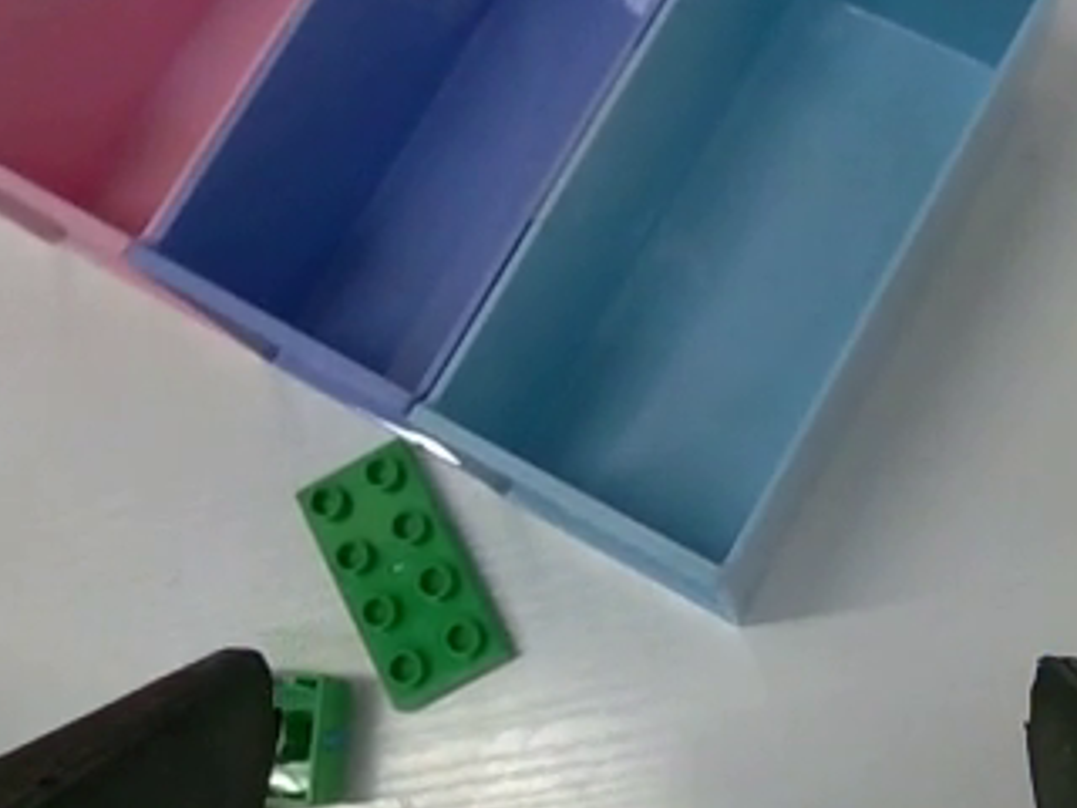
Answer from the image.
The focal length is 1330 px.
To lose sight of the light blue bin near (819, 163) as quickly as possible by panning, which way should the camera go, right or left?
left
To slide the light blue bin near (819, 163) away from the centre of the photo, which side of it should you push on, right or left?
left
